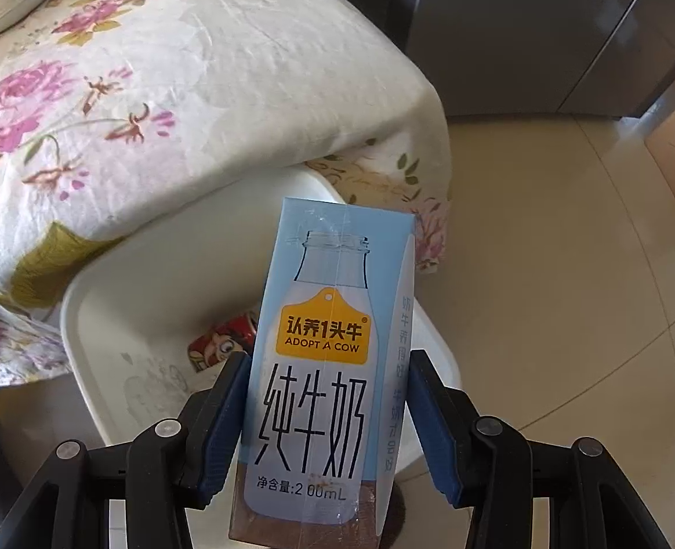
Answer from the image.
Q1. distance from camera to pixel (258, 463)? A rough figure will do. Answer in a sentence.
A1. The depth at pixel (258, 463) is 9 cm.

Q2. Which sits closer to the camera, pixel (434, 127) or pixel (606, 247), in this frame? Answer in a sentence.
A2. Of pixel (606, 247) and pixel (434, 127), the one nearer the lens is pixel (434, 127).

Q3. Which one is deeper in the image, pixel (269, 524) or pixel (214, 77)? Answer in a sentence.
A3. Of pixel (214, 77) and pixel (269, 524), the camera is farther from pixel (214, 77).

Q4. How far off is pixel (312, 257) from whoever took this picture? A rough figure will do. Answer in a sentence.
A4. Pixel (312, 257) lies at roughly 11 cm from the camera.

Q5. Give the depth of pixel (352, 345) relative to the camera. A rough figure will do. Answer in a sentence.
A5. In camera coordinates, pixel (352, 345) has a depth of 11 cm.

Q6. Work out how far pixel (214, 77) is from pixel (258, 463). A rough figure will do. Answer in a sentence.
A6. The distance from pixel (214, 77) to pixel (258, 463) is 24 cm.

